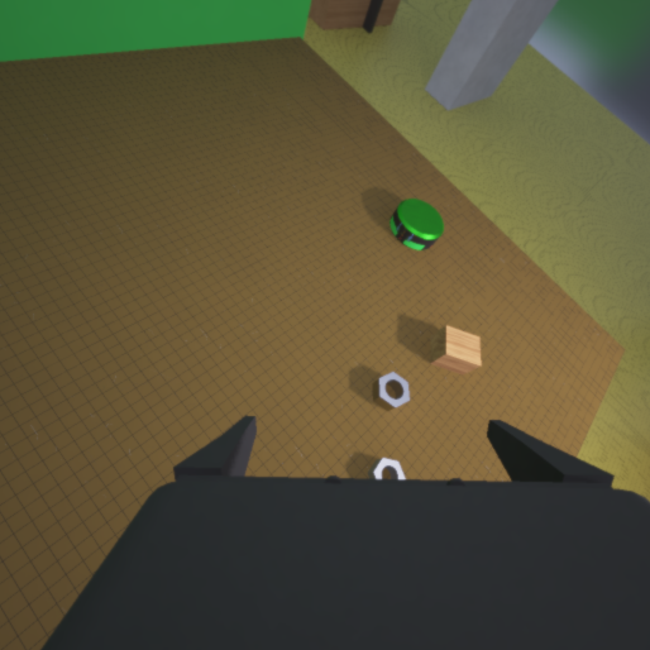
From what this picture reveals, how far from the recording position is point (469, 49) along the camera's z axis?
2013mm

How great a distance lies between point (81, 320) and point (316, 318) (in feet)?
0.842

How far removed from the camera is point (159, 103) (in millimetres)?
523

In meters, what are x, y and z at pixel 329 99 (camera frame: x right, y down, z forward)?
(0.007, -0.449, 0.677)

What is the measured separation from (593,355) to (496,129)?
239.0 centimetres

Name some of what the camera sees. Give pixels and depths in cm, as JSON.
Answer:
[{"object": "can", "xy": [416, 224], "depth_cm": 52.5}, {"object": "block", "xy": [455, 350], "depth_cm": 43.0}, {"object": "nut", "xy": [396, 386], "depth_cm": 40.9}]

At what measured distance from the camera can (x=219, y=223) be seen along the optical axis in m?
0.452

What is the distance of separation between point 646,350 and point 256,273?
2.183m

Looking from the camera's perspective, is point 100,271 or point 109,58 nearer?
point 100,271

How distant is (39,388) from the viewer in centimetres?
30.2

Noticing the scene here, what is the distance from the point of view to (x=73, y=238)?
379 millimetres

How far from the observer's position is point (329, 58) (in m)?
2.080

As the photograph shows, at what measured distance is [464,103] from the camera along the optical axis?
2343 millimetres

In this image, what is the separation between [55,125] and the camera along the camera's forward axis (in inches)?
17.42

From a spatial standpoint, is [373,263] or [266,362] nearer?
[266,362]

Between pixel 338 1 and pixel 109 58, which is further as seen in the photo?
pixel 338 1

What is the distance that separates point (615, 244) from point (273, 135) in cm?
248.9

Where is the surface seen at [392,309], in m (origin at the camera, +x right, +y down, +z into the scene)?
(0.096, -0.021, 0.477)
